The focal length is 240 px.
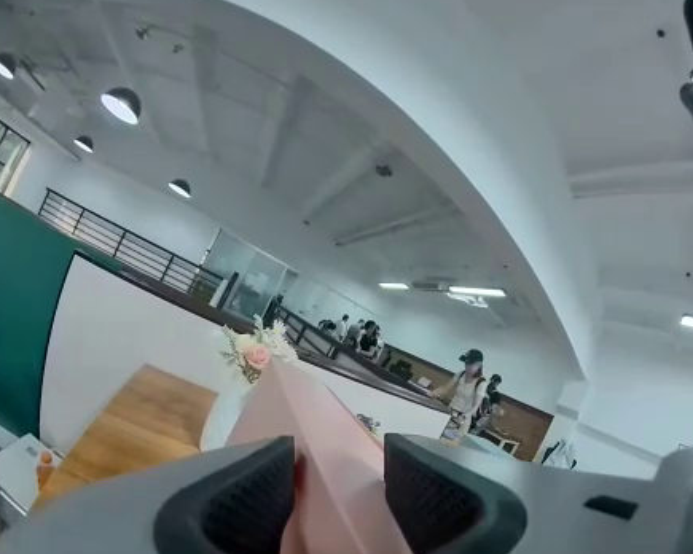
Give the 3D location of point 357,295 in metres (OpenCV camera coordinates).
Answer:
(0.289, 0.467, 6.184)

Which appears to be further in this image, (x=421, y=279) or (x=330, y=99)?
(x=421, y=279)

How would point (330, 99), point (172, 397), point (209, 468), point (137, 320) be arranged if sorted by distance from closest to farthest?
1. point (209, 468)
2. point (172, 397)
3. point (137, 320)
4. point (330, 99)

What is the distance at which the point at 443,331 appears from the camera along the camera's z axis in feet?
17.709

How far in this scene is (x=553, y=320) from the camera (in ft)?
6.362

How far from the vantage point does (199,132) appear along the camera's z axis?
163.51 inches

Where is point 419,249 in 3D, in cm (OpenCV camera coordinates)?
(152.4, -60.2, 497.4)

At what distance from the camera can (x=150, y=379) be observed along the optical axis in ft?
1.698

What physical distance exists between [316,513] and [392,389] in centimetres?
107.0

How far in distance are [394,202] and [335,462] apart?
4341mm

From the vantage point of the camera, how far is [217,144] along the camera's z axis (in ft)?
14.838

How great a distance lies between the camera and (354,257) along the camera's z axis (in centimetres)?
617.3

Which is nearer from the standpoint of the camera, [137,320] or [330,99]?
[137,320]

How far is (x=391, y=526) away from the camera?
0.201 feet

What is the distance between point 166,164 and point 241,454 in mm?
6606

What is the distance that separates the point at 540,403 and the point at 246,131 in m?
7.034

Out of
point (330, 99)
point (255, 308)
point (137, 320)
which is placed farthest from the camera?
point (255, 308)

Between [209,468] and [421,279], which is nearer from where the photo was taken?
[209,468]

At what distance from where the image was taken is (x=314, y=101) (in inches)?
111.70

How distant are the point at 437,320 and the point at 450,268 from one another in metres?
1.427

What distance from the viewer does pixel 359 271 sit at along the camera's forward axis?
6.204 meters

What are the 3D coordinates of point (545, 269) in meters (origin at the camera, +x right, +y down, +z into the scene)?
(1.617, -0.113, 1.670)

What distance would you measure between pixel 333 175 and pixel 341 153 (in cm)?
66.2
